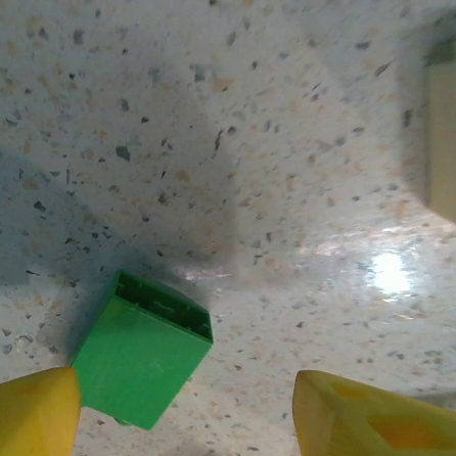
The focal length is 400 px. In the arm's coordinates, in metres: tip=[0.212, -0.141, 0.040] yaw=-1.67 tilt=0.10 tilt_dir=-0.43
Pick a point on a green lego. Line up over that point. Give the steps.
Green lego: at (142, 348)
Spot straight below the gripper: (183, 346)
Error right in the picture ≈ -0.012 m
Error up in the picture ≈ -0.001 m
Picture right, in the arm's axes = (cos(yaw), sin(yaw)) = (cos(-1.67), sin(-1.67)) = (-0.099, -0.995)
Picture up, in the arm's axes = (-sin(yaw), cos(yaw)) = (0.995, -0.099)
Move = error right × picture right + error up × picture up = -0.012 × (-0.099, -0.995) + (-0.001) × (0.995, -0.099) = (0.000, 0.012) m
Target = tip + move = (0.212, -0.141) + (0.000, 0.012) = (0.212, -0.129) m
Distance to move = √(0.000² + 0.012²) = 0.012 m
Already lined up (within 0.02 m)? 0.012 < 0.02, so yes
